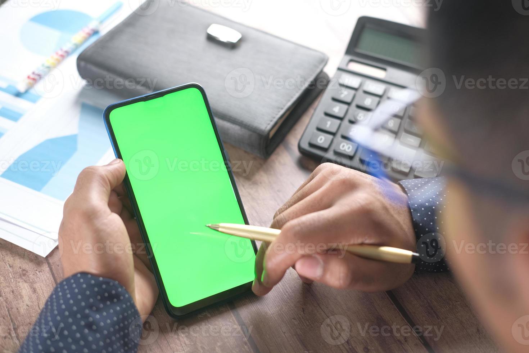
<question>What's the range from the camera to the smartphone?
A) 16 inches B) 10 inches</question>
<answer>A) 16 inches</answer>
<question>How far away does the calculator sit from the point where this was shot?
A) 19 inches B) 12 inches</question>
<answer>A) 19 inches</answer>
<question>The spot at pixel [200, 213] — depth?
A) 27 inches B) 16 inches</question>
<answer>B) 16 inches</answer>
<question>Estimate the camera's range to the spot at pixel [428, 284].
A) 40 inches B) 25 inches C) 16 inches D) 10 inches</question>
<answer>C) 16 inches</answer>
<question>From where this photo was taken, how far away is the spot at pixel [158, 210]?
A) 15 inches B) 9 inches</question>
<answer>A) 15 inches</answer>
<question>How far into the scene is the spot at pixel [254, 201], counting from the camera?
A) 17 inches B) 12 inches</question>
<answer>A) 17 inches</answer>
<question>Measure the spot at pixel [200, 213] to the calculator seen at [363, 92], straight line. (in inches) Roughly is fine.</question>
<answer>7 inches.</answer>
